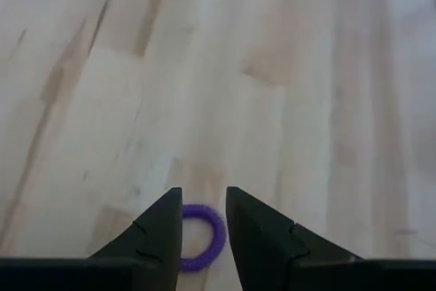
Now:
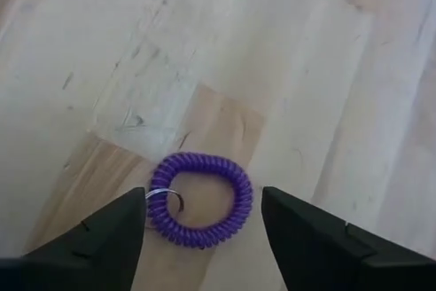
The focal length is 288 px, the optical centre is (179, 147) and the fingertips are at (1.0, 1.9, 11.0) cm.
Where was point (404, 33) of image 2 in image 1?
[309, 94]
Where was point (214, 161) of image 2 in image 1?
[194, 208]
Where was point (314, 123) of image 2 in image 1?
[258, 170]
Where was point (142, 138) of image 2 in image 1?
[141, 203]
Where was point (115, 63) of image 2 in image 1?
[115, 155]
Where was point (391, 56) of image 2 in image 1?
[304, 111]
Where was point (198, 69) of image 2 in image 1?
[170, 150]
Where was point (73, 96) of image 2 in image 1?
[90, 183]
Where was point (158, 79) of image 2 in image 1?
[144, 162]
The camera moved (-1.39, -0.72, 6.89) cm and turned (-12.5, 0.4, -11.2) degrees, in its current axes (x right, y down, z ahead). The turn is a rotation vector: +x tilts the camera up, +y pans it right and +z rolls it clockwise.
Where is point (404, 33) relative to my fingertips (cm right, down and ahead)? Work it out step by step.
Match in image 1: (309, 94)
Lens distortion: small
Without the rotation = (309, 94) rotated by (12.5, -0.4, 11.2) degrees = (328, 54)
Disparity in x = 328 - 404 = -76 px
Pixels from centre = 328 - 179 = 149 px
Depth = (focal length * move right - pixels from centre * move ahead) / disparity = (288 * (-1.39) - 149 * 6.89) / (-76) = (-400.32 - 1026.61) / (-76) = -1426.93 / (-76) = 18.8 cm
Right of the camera: about 14.9 cm
Down from the camera: about -7.5 cm
Offset = (right, down, depth) - fingertips = (14.9, -7.5, 18.8) - (1.0, 1.9, 11.0) = (13.9, -9.4, 7.8) cm
Between the fingers? no
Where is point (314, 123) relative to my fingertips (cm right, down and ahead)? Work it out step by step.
Match in image 1: (258, 170)
Lens distortion: small
Without the rotation = (258, 170) rotated by (12.5, -0.4, 11.2) degrees = (256, 122)
Disparity in x = 256 - 314 = -58 px
Pixels from centre = 256 - 179 = 77 px
Depth = (focal length * move right - pixels from centre * move ahead) / disparity = (288 * (-1.39) - 77 * 6.89) / (-58) = (-400.32 - 530.53) / (-58) = -930.85 / (-58) = 16.0 cm
Right of the camera = (x - centre x) * depth / focal length = (314 - 179) * 16.0 / 288 = 7.5 cm
Down from the camera = (y - centre y) * depth / focal length = (123 - 147) * 16.0 / 288 = -1.3 cm
Offset = (right, down, depth) - fingertips = (7.5, -1.3, 16.0) - (1.0, 1.9, 11.0) = (6.5, -3.2, 5.0) cm
Between the fingers? no
